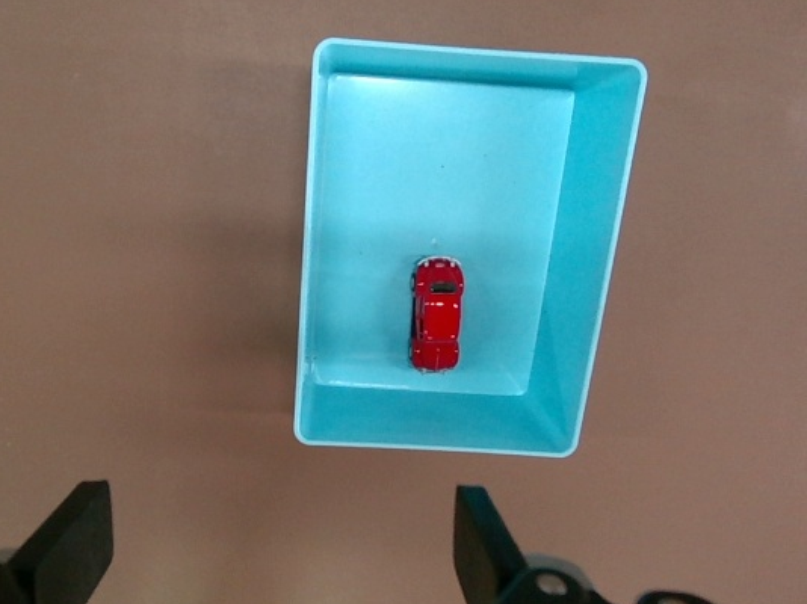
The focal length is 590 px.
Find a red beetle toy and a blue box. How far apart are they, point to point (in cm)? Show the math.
Red beetle toy: at (437, 314), depth ≈ 52.7 cm
Blue box: at (596, 240), depth ≈ 47.4 cm
Offset across the image ≈ 13.5 cm
Depth offset = 52.7 − 47.4 = 5.3 cm
Straight-line distance = √(offset across the image² + depth offset²) = √(13.5² + 5.3²) = 14.5 cm
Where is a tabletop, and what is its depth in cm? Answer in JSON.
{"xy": [67, 150], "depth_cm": 53.4}
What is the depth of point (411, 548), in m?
0.636
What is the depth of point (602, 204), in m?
0.467
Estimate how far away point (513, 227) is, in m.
0.548
